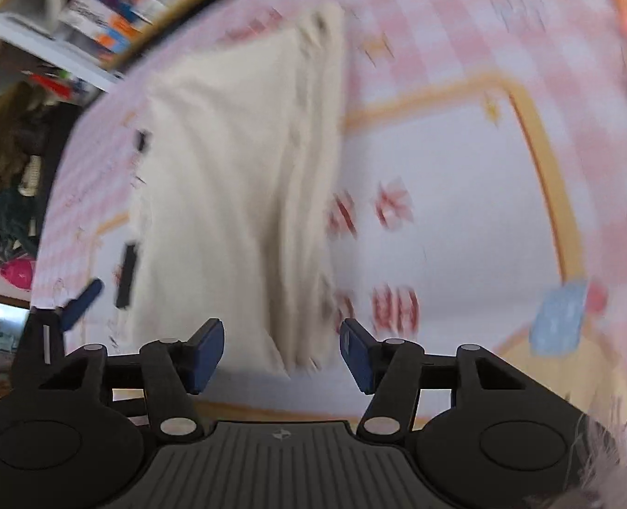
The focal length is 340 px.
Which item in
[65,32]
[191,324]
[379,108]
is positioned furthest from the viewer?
[65,32]

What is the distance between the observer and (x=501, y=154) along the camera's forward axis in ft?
0.579

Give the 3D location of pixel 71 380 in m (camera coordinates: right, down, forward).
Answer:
(-0.054, 0.030, 0.061)

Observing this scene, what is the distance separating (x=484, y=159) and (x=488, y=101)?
43mm

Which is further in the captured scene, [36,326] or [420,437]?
[36,326]

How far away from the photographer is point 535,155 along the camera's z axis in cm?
16.5

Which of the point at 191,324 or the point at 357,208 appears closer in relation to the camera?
the point at 357,208

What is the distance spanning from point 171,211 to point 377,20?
0.259 meters

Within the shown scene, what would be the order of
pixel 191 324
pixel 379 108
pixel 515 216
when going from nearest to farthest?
pixel 515 216 → pixel 379 108 → pixel 191 324

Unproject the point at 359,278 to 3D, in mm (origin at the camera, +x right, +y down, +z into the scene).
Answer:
(27, 14, 206)

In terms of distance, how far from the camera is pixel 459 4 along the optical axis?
0.210 meters

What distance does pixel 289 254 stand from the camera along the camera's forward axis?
0.209m

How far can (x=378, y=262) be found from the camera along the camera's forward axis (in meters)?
0.203

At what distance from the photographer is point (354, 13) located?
265 mm

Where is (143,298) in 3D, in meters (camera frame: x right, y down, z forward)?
(-0.161, 0.044, 0.299)

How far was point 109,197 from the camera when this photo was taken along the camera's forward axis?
41.5 cm

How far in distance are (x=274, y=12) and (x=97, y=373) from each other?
16.17 inches

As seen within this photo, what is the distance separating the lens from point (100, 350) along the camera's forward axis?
0.076 m

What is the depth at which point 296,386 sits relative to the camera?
20.8 cm

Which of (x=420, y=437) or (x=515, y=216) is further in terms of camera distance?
(x=515, y=216)

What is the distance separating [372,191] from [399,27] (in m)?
0.152

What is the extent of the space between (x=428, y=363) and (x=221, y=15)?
1.689ft

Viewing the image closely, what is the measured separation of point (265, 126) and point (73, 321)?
8.92 inches
